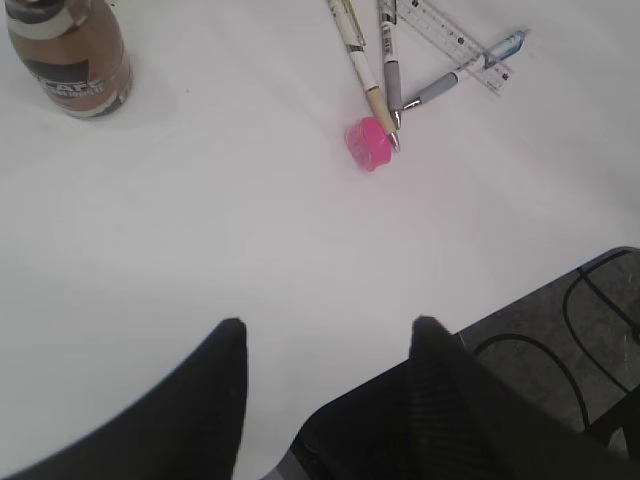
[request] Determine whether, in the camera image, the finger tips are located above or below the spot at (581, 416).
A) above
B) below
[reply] A
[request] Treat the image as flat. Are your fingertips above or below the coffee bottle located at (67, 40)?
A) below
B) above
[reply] A
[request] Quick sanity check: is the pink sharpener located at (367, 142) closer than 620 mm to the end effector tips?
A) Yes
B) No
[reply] A
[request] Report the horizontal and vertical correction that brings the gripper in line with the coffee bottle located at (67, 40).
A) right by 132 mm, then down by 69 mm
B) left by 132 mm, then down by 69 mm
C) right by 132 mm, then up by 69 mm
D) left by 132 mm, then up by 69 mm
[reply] D
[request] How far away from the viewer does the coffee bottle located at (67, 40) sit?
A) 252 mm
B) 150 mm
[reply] A
